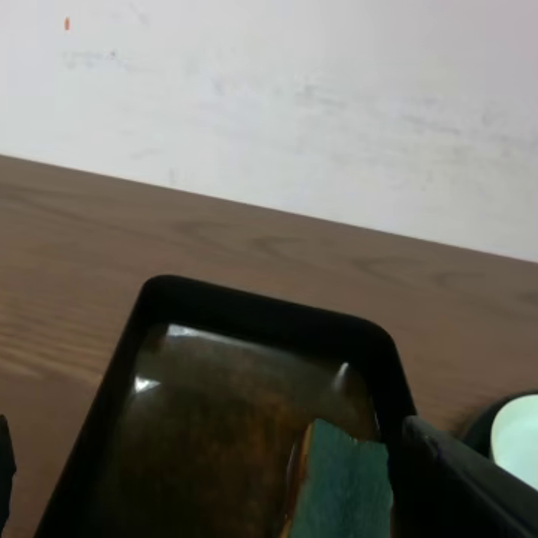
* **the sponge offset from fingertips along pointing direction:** 0.109 metres.
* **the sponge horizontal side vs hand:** Right.
